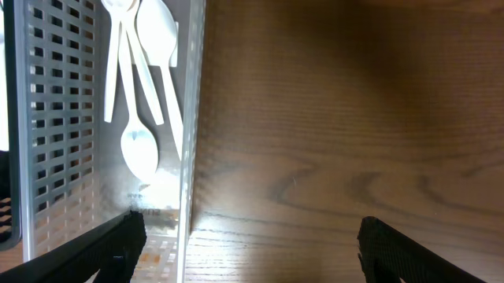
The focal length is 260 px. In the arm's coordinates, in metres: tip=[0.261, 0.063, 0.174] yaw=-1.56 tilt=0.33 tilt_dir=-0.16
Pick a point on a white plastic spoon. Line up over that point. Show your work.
White plastic spoon: pixel (116, 12)
Where the gripper would land: (240, 153)
Offset right in the image ≈ -0.121 m
Offset up in the image ≈ 0.139 m
Image right, in the arm's axes = (cos(yaw), sin(yaw)) = (cos(-1.56), sin(-1.56)) = (0.011, -1.000)
Image up, in the arm's axes = (-sin(yaw), cos(yaw)) = (1.000, 0.011)
Move = offset right × image right + offset up × image up = -0.121 × (0.011, -1.000) + 0.139 × (1.000, 0.011) = (0.138, 0.123) m
New position = tip + move = (0.261, 0.063) + (0.138, 0.123) = (0.399, 0.186) m
Distance to move = √(0.138² + 0.123²) = 0.185 m
Lined up before moving (within 0.02 m)? 0.185 ≥ 0.02, so no
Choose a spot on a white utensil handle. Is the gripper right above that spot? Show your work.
White utensil handle: pixel (174, 110)
Where the gripper would land: (240, 153)
Offset right in the image ≈ -0.069 m
Offset up in the image ≈ 0.046 m
Image right, in the arm's axes = (cos(yaw), sin(yaw)) = (cos(-1.56), sin(-1.56)) = (0.011, -1.000)
Image up, in the arm's axes = (-sin(yaw), cos(yaw)) = (1.000, 0.011)
Move = offset right × image right + offset up × image up = -0.069 × (0.011, -1.000) + 0.046 × (1.000, 0.011) = (0.045, 0.070) m
New position = tip + move = (0.261, 0.063) + (0.045, 0.070) = (0.306, 0.133) m
Distance to move = √(0.045² + 0.070²) = 0.083 m
Lined up (within 0.02 m)? 0.083 ≥ 0.02, so no
